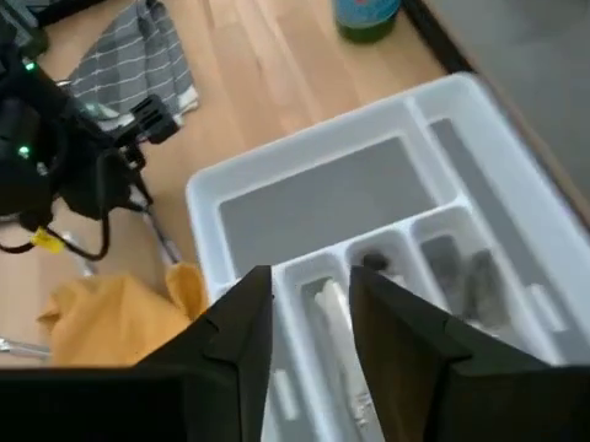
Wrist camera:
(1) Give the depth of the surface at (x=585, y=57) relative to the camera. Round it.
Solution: Around 139 centimeters.
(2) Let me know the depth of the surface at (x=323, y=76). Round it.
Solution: Around 49 centimeters.
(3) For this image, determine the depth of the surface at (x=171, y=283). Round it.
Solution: Around 37 centimeters.
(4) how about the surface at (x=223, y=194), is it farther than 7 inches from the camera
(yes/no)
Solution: Yes.
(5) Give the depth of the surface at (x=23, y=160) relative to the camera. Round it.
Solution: Around 27 centimeters.
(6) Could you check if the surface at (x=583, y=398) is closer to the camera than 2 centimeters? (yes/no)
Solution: No.
